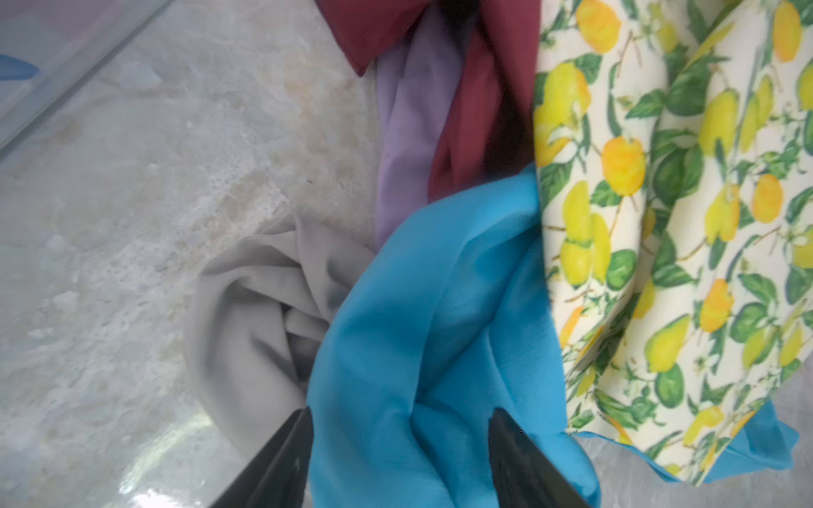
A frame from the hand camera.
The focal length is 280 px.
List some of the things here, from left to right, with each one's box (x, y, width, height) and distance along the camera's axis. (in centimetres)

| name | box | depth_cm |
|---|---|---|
| gray cloth | [184, 213, 189, 244] | 13.7 |
| blue cloth | [307, 171, 293, 337] | 12.1 |
| maroon cloth | [317, 0, 223, 202] | 11.7 |
| purple cloth | [376, 4, 88, 244] | 16.1 |
| lemon print cloth | [533, 0, 280, 484] | 11.5 |

